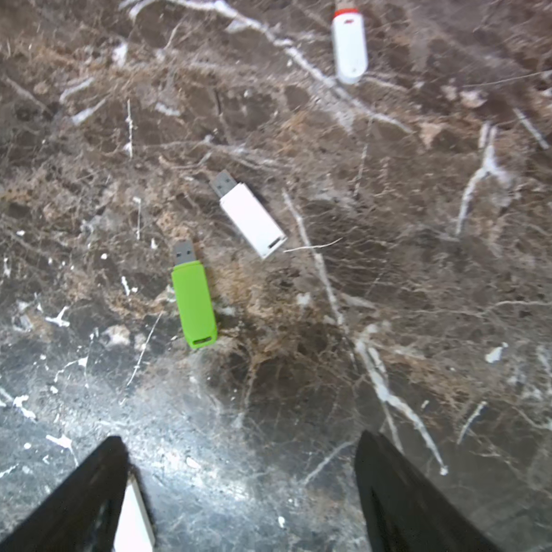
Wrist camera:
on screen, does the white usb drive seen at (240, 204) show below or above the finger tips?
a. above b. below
a.

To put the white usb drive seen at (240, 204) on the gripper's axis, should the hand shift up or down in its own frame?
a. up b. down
a.

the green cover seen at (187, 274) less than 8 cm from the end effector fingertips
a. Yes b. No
b.

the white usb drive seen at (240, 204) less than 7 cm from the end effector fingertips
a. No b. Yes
a.

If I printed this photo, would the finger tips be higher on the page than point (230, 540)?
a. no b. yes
b.

